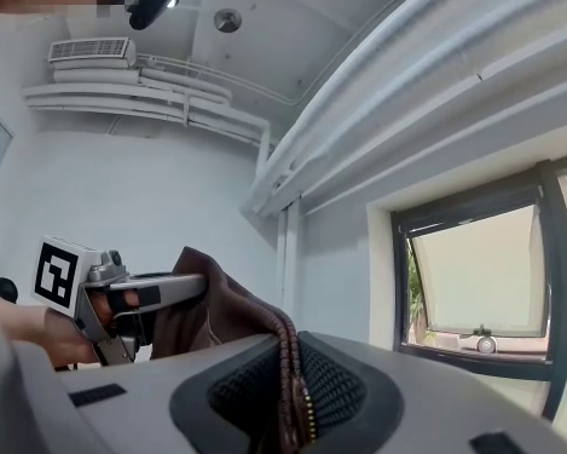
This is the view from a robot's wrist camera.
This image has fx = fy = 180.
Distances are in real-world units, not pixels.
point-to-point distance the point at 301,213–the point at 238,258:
0.8 m
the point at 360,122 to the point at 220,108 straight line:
1.3 m
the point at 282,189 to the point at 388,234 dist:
0.8 m
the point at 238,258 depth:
1.8 m
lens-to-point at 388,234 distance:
1.1 m
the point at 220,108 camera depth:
1.5 m
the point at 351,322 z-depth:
1.0 m
